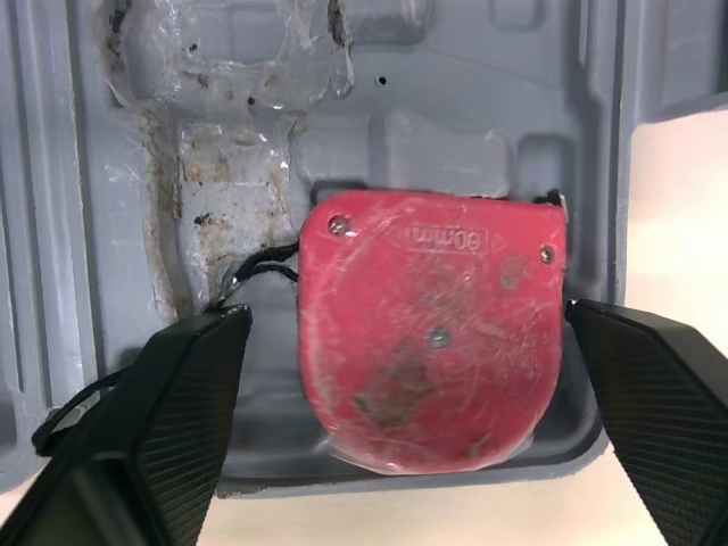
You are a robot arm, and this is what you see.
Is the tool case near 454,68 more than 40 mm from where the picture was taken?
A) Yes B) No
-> A) Yes
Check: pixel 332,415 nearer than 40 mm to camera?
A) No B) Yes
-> A) No
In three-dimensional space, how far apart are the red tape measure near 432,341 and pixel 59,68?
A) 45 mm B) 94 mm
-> B) 94 mm
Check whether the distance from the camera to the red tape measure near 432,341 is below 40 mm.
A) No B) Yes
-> A) No
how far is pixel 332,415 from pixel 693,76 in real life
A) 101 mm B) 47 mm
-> A) 101 mm
